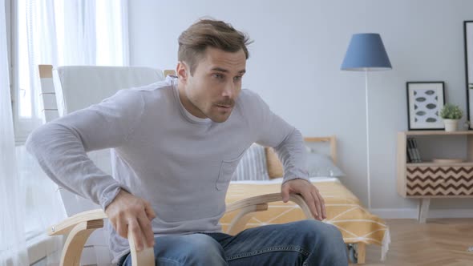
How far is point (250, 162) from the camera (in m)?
4.553
